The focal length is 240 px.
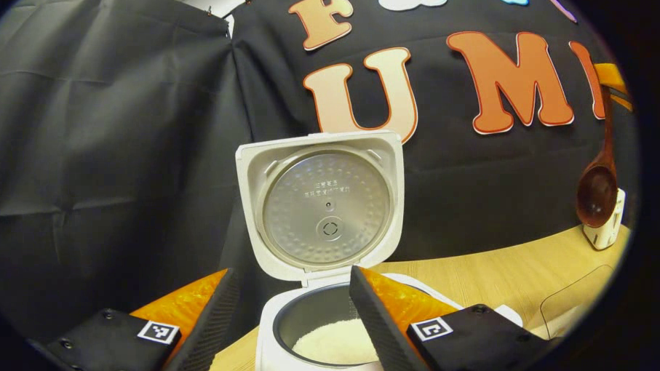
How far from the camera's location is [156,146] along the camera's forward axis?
0.515 m

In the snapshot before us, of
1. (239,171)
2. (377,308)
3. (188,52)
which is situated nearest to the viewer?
(377,308)

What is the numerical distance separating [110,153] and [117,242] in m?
0.264

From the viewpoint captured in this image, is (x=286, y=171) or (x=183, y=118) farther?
(x=183, y=118)

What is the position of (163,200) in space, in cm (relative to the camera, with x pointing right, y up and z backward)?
(-45.2, -5.5, -52.1)

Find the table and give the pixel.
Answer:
(479, 277)

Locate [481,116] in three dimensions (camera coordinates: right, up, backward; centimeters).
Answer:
(38.7, 18.0, -46.9)

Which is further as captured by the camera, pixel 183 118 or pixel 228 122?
pixel 228 122

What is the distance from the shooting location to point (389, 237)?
359 mm

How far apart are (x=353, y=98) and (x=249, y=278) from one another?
72.2 centimetres

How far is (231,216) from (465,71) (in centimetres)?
84.5

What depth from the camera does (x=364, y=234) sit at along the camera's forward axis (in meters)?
0.360

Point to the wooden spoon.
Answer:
(597, 193)

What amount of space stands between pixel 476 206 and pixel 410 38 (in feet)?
1.780

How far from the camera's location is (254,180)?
1.002 ft

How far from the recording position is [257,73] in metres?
0.819

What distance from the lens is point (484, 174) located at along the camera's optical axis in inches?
20.07

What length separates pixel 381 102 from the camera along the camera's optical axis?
0.578 meters

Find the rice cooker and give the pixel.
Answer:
(319, 219)

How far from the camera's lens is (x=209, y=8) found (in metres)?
0.837
